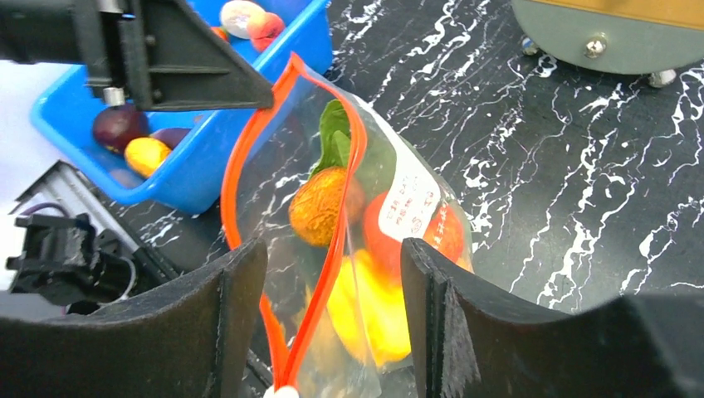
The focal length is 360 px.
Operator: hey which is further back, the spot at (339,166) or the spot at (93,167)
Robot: spot at (93,167)
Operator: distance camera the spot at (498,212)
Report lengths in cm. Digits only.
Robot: 41.0
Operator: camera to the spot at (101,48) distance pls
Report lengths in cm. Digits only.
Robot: 17.9
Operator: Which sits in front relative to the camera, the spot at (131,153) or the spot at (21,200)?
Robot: spot at (131,153)
